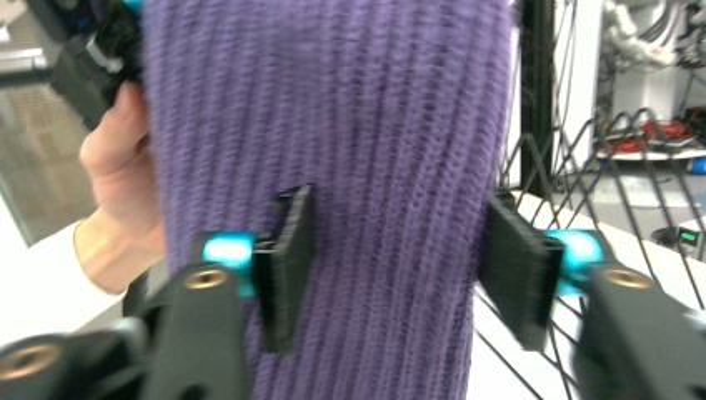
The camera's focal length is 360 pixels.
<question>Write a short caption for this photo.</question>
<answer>Purple ribbed knit held up before a gripper</answer>
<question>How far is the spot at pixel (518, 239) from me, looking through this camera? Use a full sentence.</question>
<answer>The camera is separated from the spot at pixel (518, 239) by 7.9 centimetres.</answer>
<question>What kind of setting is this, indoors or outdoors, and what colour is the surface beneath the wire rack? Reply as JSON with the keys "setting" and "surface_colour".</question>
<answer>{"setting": "indoors", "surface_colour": "white"}</answer>
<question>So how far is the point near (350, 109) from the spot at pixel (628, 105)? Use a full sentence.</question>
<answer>The distance from the point near (350, 109) to the spot at pixel (628, 105) is 301.7 centimetres.</answer>
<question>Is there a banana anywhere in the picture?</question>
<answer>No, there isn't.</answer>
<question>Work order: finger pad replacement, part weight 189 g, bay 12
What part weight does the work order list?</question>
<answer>189 g</answer>
